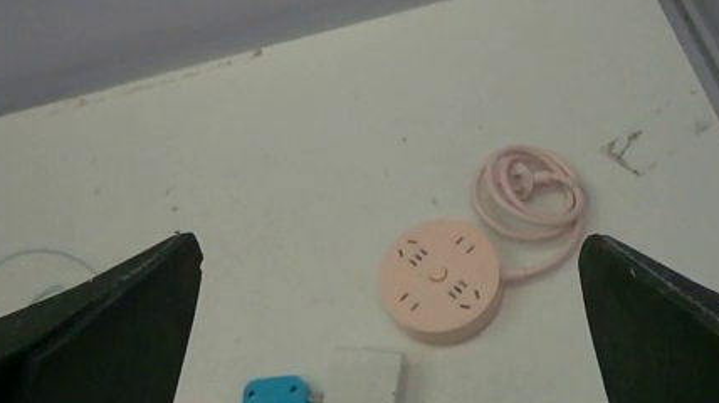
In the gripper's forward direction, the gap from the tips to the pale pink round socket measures 20 centimetres.
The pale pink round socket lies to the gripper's right.
